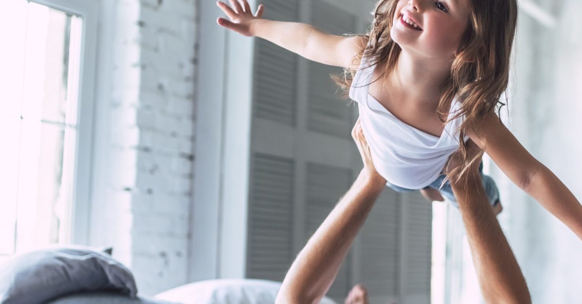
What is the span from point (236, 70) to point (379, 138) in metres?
1.63

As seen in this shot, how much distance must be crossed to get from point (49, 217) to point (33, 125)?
35cm

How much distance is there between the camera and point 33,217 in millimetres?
2866

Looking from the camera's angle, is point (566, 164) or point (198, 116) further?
point (566, 164)

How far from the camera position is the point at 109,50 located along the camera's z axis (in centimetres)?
311

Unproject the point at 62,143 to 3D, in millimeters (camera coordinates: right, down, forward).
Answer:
(-863, -31, 2983)

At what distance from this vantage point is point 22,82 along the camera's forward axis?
2.84 m

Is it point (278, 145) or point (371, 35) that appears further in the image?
point (278, 145)

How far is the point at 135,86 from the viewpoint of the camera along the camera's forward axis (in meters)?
3.04

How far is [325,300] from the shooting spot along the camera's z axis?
9.41 feet

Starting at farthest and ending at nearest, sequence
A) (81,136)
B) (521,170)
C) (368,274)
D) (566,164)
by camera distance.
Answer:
(566,164), (368,274), (81,136), (521,170)

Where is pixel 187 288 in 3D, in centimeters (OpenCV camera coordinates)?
(-34, 45, 262)

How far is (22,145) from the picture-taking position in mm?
2829

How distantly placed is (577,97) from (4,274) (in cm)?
435

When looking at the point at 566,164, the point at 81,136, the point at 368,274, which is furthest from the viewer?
the point at 566,164

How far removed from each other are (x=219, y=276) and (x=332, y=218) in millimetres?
1491

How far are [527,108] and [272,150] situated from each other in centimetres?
296

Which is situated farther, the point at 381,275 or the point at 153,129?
the point at 381,275

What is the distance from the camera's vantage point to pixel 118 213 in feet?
9.95

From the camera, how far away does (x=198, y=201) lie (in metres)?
3.23

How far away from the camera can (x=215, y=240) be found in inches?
123

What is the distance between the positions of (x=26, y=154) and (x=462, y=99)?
1.86m

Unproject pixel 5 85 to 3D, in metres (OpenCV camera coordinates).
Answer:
(-1.00, -0.23, 2.77)
